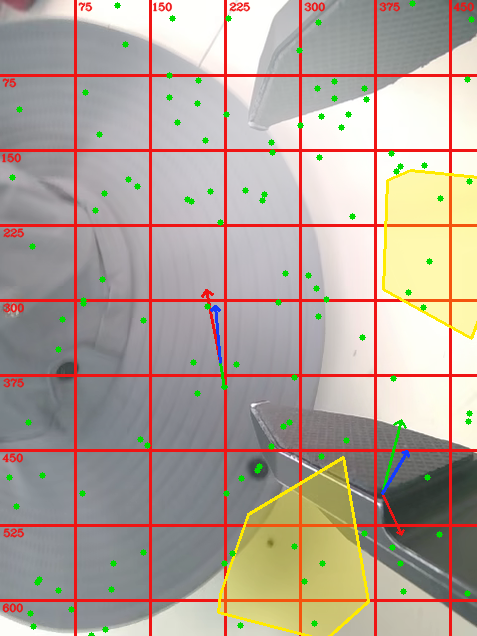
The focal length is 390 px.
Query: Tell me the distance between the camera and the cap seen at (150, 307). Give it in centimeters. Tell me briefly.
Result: Around 16.3 centimetres.
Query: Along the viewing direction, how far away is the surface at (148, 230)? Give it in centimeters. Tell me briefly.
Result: I'd say 16.9 centimetres.
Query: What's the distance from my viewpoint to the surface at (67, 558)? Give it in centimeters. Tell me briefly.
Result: I'd estimate 16.3 centimetres.
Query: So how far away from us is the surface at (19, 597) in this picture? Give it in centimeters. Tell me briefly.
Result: That's 16.6 centimetres.
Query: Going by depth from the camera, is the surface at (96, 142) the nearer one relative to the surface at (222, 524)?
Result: No
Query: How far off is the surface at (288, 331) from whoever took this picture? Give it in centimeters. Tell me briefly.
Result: The depth is 14.5 centimetres.
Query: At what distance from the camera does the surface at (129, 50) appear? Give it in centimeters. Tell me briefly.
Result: It's 17.6 centimetres away.
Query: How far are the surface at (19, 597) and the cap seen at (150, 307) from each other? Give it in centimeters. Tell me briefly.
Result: roughly 13.6 centimetres
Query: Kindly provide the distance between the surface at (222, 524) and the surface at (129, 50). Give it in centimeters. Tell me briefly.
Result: Roughly 20.7 centimetres.
